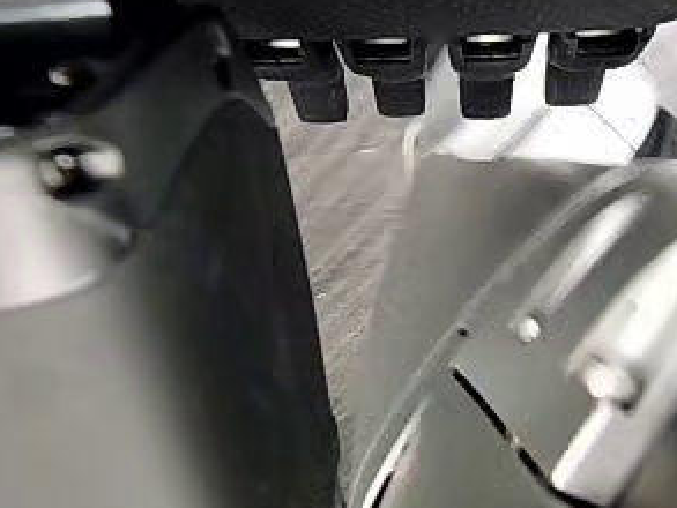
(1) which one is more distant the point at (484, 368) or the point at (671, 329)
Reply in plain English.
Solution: That's the point at (484, 368).
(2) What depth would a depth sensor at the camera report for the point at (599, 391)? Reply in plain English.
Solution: Roughly 9.0 cm from the viewpoint.
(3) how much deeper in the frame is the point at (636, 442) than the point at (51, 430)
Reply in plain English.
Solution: Around 3.1 cm deeper.
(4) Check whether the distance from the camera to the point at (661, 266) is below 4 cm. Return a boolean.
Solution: False
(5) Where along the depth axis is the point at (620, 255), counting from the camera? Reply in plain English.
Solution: I'd say 10.3 cm.
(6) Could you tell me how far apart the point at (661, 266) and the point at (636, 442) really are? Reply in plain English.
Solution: Roughly 2.4 cm.
